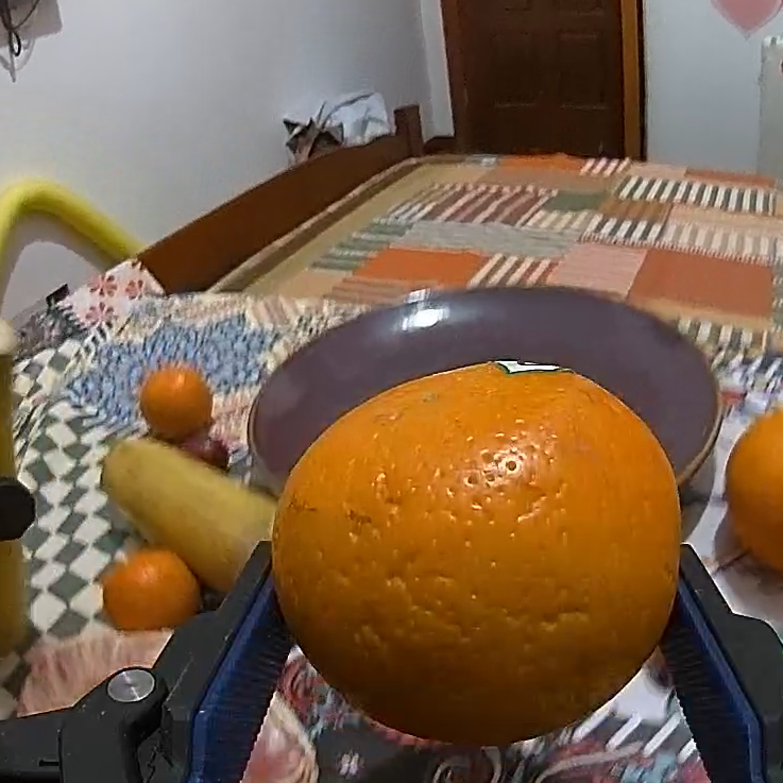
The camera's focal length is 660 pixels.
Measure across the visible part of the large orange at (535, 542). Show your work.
Physical size ≈ 5.9 cm
Edge pixels: (282, 606), (679, 507)
Apparent size = √((679 − 282)² + (606 − 507)²) = 409 px
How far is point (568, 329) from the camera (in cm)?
31.9
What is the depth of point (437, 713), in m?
0.08
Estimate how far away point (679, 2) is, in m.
1.70
